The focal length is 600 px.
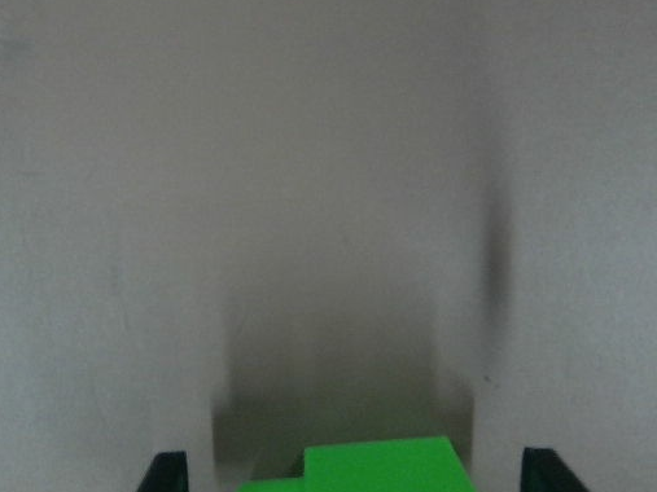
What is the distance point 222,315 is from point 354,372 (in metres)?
0.037

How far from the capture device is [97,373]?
0.499 feet

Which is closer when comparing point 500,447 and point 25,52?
point 25,52

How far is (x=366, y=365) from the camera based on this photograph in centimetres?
15.6

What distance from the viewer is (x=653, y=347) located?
0.160 m

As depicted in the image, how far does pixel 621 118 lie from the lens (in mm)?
151

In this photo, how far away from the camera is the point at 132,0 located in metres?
0.140

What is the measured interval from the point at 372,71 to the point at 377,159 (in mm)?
21

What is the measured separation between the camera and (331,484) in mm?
136

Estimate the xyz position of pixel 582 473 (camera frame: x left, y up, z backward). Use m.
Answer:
(-0.069, -0.062, -0.164)

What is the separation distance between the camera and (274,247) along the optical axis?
15.0cm

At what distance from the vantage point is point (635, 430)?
0.163 metres

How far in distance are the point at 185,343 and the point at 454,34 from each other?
0.331ft

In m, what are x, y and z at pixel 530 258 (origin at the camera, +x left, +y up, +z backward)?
(-0.051, -0.003, -0.154)

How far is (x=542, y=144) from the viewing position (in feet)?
0.494

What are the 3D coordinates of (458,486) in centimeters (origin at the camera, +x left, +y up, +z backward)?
(-2.9, -5.3, -13.3)

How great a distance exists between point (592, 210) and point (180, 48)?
0.357ft

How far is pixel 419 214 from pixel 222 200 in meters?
0.049
